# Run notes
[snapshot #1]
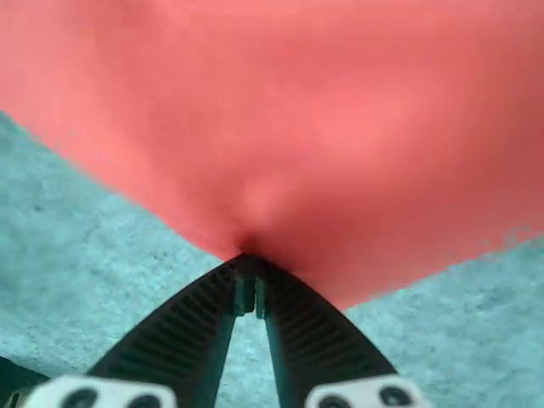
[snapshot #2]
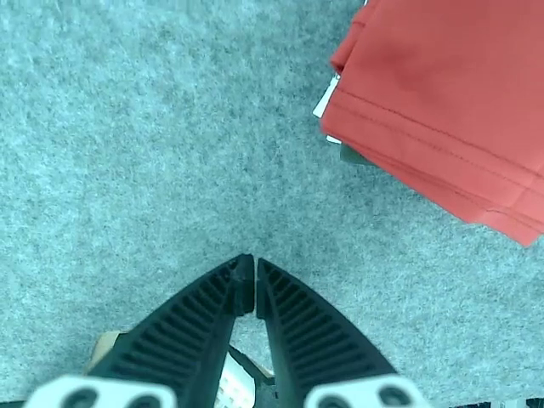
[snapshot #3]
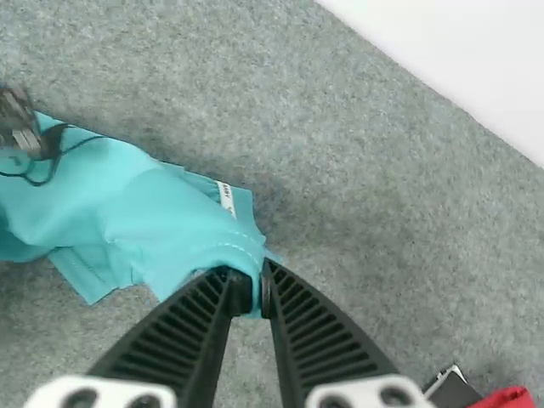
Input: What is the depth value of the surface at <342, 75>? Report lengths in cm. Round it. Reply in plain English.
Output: Seen from the camera, the surface at <342, 75> lies at a depth of 36 centimetres.
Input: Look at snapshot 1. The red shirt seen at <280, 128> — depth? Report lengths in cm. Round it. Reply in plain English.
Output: Looking through the camera, the red shirt seen at <280, 128> is about 11 centimetres away.
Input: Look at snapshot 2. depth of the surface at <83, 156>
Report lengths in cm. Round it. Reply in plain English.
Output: The camera sees the surface at <83, 156> at a depth of 22 centimetres.
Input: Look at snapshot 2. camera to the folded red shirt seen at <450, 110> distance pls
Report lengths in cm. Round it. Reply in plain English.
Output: The folded red shirt seen at <450, 110> has a depth from the camera of 16 centimetres.
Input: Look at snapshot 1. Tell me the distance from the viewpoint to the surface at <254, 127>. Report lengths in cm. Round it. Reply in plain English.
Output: The depth of the surface at <254, 127> is 11 centimetres.
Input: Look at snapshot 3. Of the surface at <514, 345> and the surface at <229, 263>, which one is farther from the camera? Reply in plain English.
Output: Of the surface at <229, 263> and the surface at <514, 345>, the one farther from the camera is the surface at <514, 345>.
